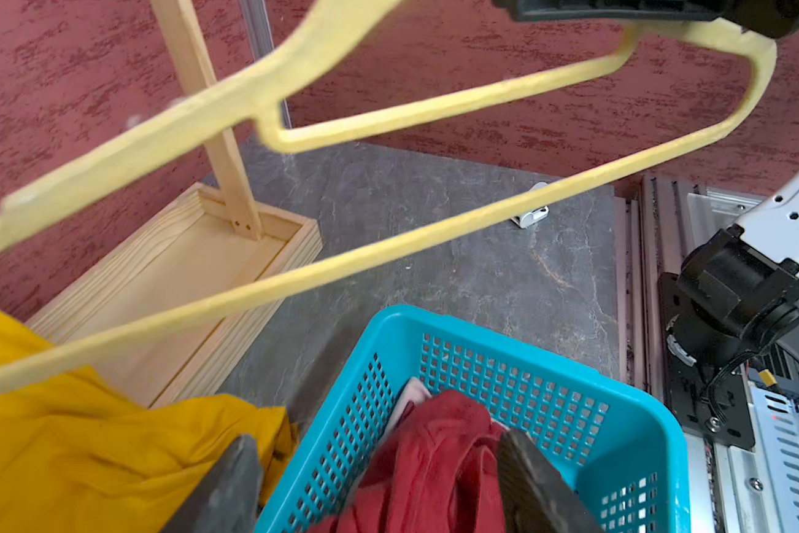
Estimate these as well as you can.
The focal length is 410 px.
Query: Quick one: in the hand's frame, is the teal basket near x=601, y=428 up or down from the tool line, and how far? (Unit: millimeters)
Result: down 226 millimetres
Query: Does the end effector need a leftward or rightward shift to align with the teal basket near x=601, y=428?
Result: right
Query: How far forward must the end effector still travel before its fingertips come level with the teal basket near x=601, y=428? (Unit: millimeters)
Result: 180 millimetres
